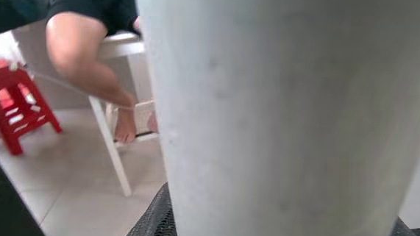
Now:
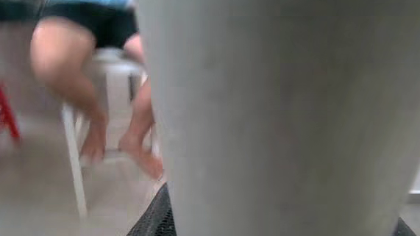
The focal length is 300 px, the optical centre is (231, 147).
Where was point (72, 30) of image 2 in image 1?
[81, 19]
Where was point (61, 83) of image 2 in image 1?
[81, 74]
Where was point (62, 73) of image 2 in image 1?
[80, 64]
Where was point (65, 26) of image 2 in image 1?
[73, 16]
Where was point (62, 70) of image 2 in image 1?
[79, 62]
